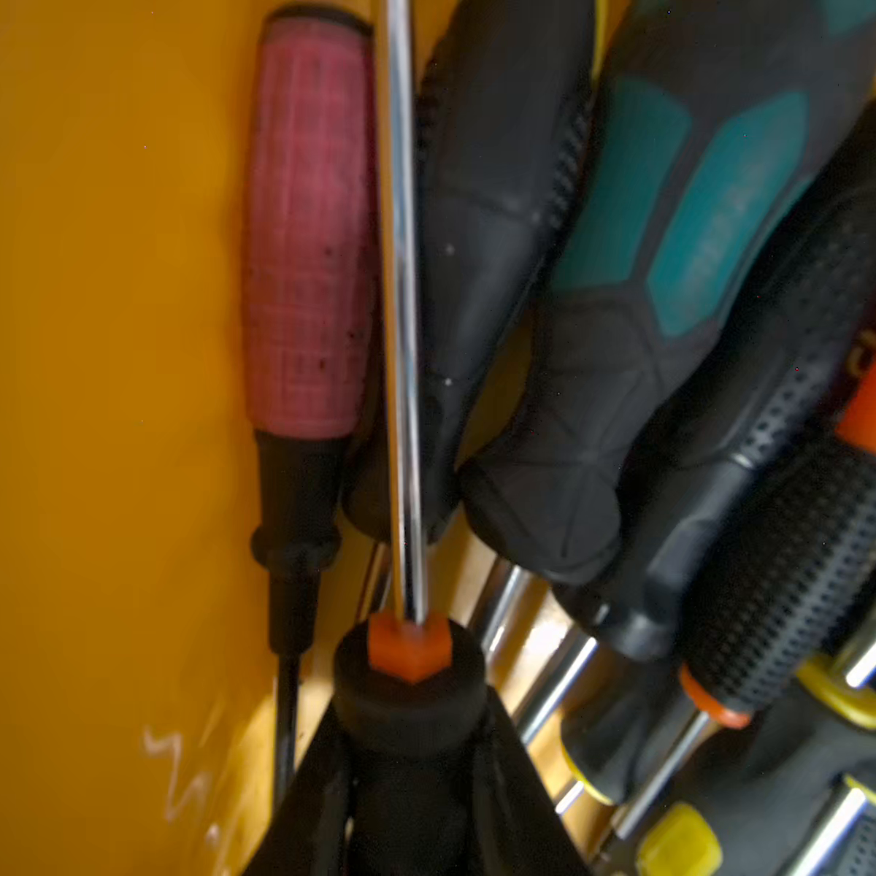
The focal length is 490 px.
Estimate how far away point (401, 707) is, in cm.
7.0
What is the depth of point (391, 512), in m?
0.07
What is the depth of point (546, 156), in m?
0.06
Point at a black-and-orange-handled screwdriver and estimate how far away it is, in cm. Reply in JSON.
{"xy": [308, 235], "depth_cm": 6.8}
